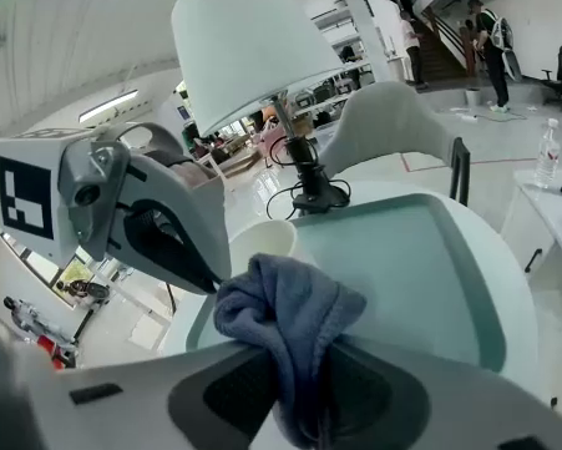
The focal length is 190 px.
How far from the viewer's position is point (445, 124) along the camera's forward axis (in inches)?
15.62

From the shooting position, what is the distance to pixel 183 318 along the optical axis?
27.0 centimetres

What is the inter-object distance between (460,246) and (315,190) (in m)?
0.213

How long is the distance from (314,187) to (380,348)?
0.845ft

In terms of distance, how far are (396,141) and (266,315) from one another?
0.757m

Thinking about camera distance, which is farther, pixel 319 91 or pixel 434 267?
pixel 319 91

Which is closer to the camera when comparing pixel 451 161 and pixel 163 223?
pixel 163 223

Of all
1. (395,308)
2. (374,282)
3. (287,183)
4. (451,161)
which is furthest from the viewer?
(287,183)

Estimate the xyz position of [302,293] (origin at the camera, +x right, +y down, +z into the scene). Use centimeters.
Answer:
(1.1, 3.6, 9.5)

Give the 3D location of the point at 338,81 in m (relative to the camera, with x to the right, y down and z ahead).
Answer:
(0.809, -2.164, 2.402)

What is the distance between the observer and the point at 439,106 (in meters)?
2.075

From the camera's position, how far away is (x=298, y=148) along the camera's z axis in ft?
0.910

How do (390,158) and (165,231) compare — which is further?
(390,158)

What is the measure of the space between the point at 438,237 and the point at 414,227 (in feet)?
0.106

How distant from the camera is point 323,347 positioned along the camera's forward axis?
81 mm

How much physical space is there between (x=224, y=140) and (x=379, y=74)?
3.270 m

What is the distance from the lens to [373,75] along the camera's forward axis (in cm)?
220.0

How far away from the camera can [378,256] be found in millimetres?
195

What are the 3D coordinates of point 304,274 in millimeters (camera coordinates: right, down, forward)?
(13, 28, 101)

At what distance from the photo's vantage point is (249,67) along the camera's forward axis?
152 millimetres

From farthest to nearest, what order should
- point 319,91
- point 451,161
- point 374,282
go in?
point 319,91 > point 451,161 > point 374,282

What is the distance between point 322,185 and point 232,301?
0.802 feet

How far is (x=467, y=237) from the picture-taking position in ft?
0.476
